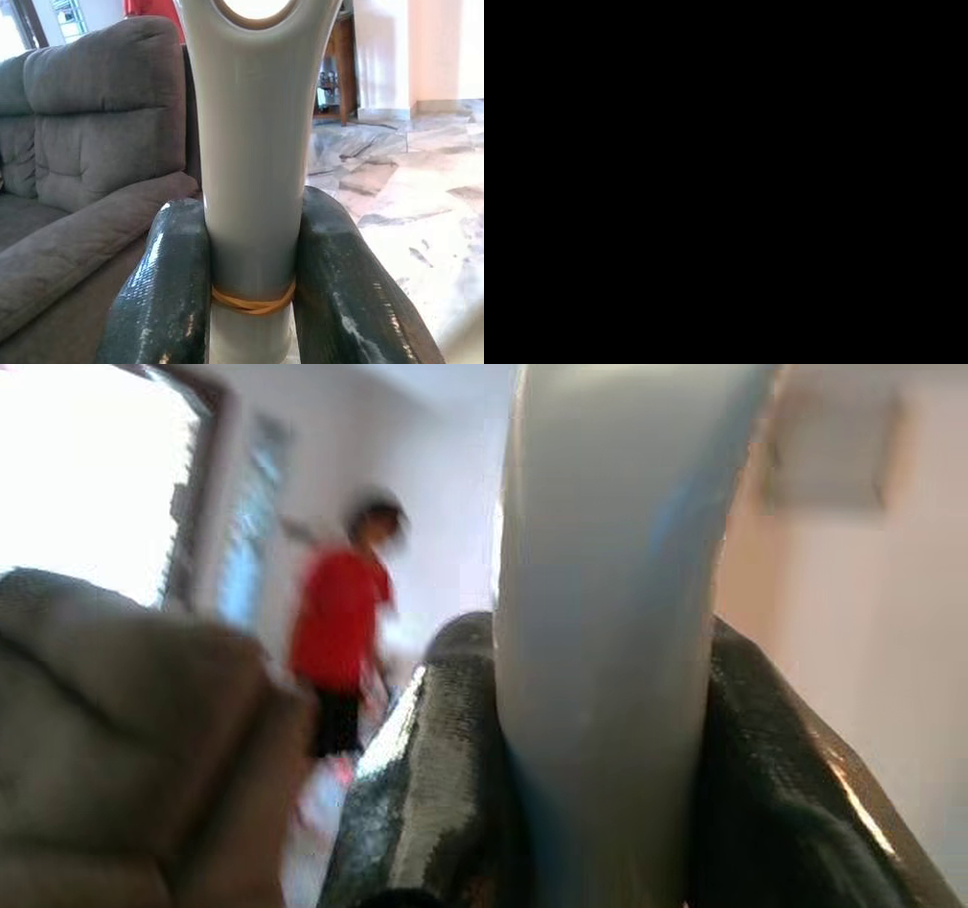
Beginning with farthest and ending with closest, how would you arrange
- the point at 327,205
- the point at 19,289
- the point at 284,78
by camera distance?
the point at 19,289, the point at 327,205, the point at 284,78

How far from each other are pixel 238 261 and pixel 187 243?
0.01 m

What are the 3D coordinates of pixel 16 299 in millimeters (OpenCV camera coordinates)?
(-418, 217, 693)

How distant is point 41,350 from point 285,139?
831 mm

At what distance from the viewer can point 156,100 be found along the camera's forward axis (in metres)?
0.91

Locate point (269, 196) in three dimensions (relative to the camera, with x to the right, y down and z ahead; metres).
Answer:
(0.005, 0.003, 0.071)

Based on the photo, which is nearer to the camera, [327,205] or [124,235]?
[327,205]

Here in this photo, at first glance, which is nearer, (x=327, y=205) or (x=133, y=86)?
(x=327, y=205)

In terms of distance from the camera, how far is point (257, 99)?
6.3 cm

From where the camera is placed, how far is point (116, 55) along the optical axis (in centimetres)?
91.0

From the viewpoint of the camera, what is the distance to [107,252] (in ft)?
2.60

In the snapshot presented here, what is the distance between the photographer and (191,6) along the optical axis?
0.06 m

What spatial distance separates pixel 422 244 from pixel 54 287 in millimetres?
1148

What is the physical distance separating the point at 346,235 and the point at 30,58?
1.39m

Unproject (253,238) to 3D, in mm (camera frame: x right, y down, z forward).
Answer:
(2, 11, 75)

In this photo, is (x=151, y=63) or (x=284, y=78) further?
(x=151, y=63)

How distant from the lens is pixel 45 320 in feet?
2.37

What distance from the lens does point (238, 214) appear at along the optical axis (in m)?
0.07

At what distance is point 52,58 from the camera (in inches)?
42.97

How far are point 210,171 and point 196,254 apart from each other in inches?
0.64

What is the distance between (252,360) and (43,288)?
750mm

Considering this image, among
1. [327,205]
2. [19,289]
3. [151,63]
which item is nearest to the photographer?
[327,205]

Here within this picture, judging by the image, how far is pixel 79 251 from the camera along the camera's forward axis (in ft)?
2.52
